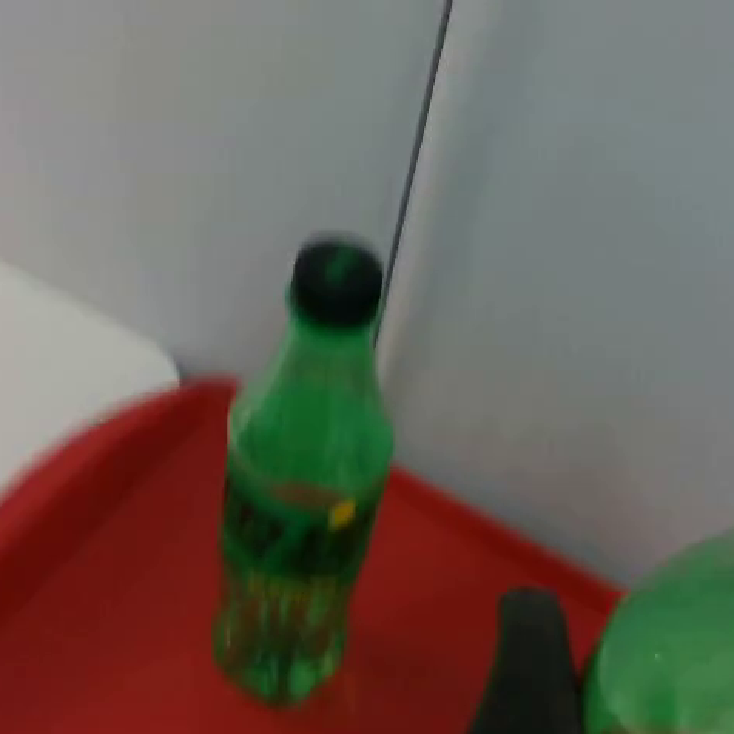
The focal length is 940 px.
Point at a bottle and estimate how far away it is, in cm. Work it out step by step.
Position in the image: (307, 430)
Edge pixels: (227, 466), (385, 476)
Size in pixels = sqrt((385 - 227)^2 + (476 - 466)^2) = 158 px
Real size: about 5.9 cm
Distance from the camera = focal length * real size / size in pixels = 940 * 5.9 / 158 = 35.1 cm
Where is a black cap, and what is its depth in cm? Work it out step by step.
Position in the image: (335, 289)
Edge pixels: (294, 274), (382, 289)
Size in pixels = sqrt((382 - 294)^2 + (289 - 274)^2) = 89 px
Real size: about 2.9 cm
Distance from the camera = focal length * real size / size in pixels = 940 * 2.9 / 89 = 30.6 cm
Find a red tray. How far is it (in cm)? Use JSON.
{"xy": [79, 594], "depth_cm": 47.6}
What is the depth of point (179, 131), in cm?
48.2
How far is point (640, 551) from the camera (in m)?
0.520
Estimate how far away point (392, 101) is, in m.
0.418
